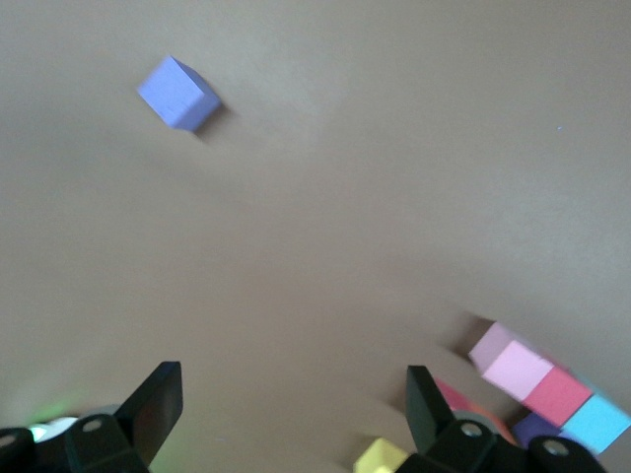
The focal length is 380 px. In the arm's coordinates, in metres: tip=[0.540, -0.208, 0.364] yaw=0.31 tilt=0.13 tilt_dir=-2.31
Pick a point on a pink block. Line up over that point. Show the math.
Pink block: at (559, 394)
Where the gripper would land: (341, 245)
Offset right in the picture: about 0.265 m
Offset up in the picture: about -0.171 m
Picture right, in the arm's axes = (cos(yaw), sin(yaw)) = (cos(0.31), sin(0.31)) = (0.952, 0.305)
Picture up, in the arm's axes = (-sin(yaw), cos(yaw)) = (-0.305, 0.952)
Move = offset right * picture right + offset up * picture up = 0.265 * (0.952, 0.305) + (-0.171) * (-0.305, 0.952) = (0.304, -0.082) m
New position = tip + move = (0.540, -0.208) + (0.304, -0.082) = (0.844, -0.290) m
Distance to move = sqrt(0.304^2 + (-0.082)^2) = 0.315 m
Lined up before the move (within 0.02 m)? 0.315 >= 0.02, so no
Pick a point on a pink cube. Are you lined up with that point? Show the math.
Pink cube: at (505, 359)
Where the gripper would land: (341, 245)
Offset right in the picture: about 0.200 m
Offset up in the picture: about -0.128 m
Picture right, in the arm's axes = (cos(yaw), sin(yaw)) = (cos(0.31), sin(0.31)) = (0.952, 0.305)
Picture up, in the arm's axes = (-sin(yaw), cos(yaw)) = (-0.305, 0.952)
Move = offset right * picture right + offset up * picture up = 0.200 * (0.952, 0.305) + (-0.128) * (-0.305, 0.952) = (0.229, -0.061) m
New position = tip + move = (0.540, -0.208) + (0.229, -0.061) = (0.769, -0.269) m
Distance to move = sqrt(0.229^2 + (-0.061)^2) = 0.237 m
Lined up (within 0.02 m)? 0.237 >= 0.02, so no
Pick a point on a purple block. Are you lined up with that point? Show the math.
Purple block: at (174, 89)
Where the gripper would land: (341, 245)
Offset right in the picture: about -0.194 m
Offset up in the picture: about 0.200 m
Picture right, in the arm's axes = (cos(yaw), sin(yaw)) = (cos(0.31), sin(0.31)) = (0.952, 0.305)
Picture up, in the arm's axes = (-sin(yaw), cos(yaw)) = (-0.305, 0.952)
Move = offset right * picture right + offset up * picture up = -0.194 * (0.952, 0.305) + 0.200 * (-0.305, 0.952) = (-0.246, 0.131) m
New position = tip + move = (0.540, -0.208) + (-0.246, 0.131) = (0.294, -0.077) m
Distance to move = sqrt((-0.246)^2 + 0.131^2) = 0.279 m
Lined up (within 0.02 m)? 0.279 >= 0.02, so no
